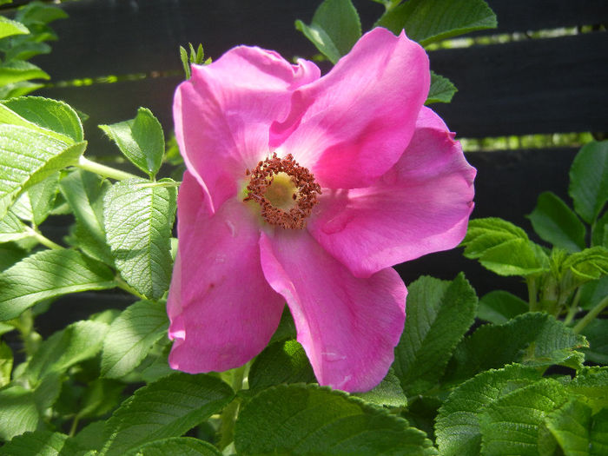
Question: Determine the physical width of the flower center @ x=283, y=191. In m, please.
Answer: 0.018

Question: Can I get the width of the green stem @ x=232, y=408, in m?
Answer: 0.004

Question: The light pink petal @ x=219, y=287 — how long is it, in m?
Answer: 0.043

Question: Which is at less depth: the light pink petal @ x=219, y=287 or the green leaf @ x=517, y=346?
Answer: light pink petal

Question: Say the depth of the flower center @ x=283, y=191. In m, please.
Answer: 0.191

